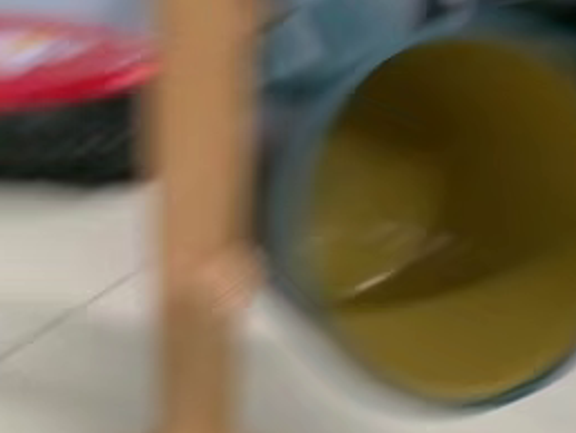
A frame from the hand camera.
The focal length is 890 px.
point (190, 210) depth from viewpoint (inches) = 7.6
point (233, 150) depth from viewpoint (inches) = 7.5
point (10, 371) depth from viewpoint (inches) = 14.2
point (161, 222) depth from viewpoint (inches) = 7.7
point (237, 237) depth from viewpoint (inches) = 7.9
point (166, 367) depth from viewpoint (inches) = 8.3
